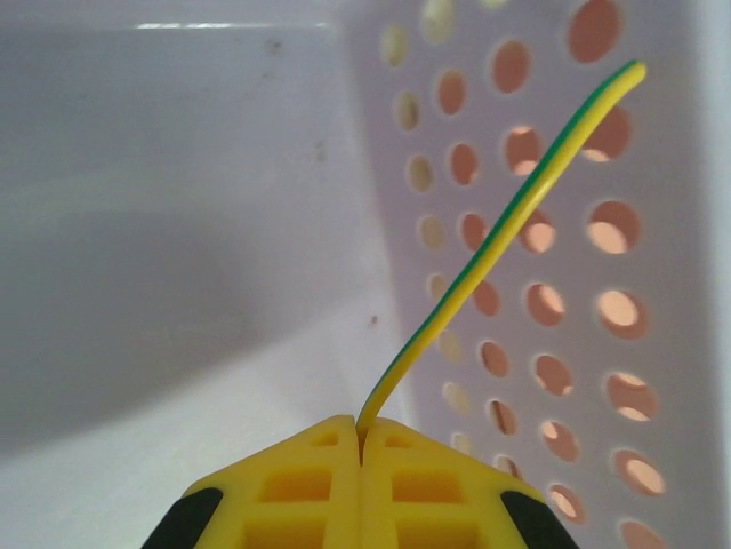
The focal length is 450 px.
Prompt: In terms of depth, which comes first from the camera: the spot at pixel x=388, y=494 or the spot at pixel x=284, y=265? Return JSON.
Response: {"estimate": "spot at pixel x=388, y=494"}

Prompt: Give the depth of the spot at pixel x=416, y=370 relative to the camera. I need it in centimetres. Roughly is fine. Return JSON.
Response: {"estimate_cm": 13}

Prompt: Now determine: the spot at pixel x=77, y=180 or the spot at pixel x=398, y=158, which is farther from the camera? Return JSON.
Response: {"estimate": "spot at pixel x=398, y=158"}

Prompt: In this picture, how far from the camera is the spot at pixel x=94, y=20? I need it in centimetres. Roughly is fine. Return JSON.
Response: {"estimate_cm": 9}

Prompt: 7.3 centimeters: is the spot at pixel x=385, y=191 farther than that from the camera? Return JSON.
Response: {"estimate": true}

